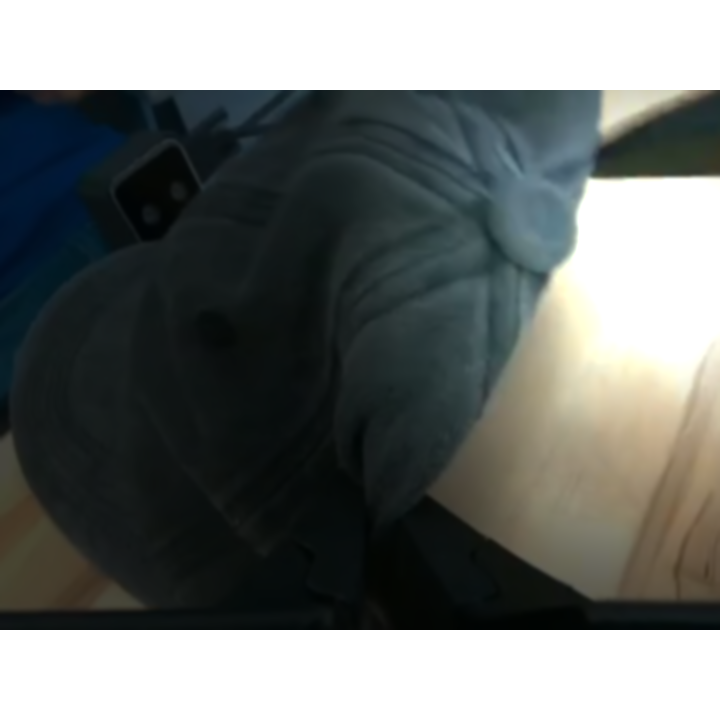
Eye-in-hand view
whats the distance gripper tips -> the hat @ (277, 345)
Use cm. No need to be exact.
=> 3cm
